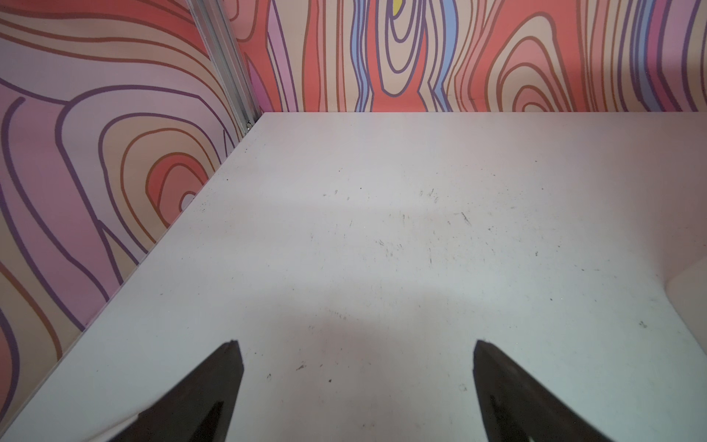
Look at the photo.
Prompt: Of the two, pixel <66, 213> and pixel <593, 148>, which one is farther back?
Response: Pixel <593, 148> is further away.

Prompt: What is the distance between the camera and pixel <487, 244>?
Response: 22.0 cm or so.

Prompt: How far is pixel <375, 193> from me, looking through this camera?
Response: Somewhere near 27.6 cm.

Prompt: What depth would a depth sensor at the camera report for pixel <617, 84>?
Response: Estimated at 35.0 cm.

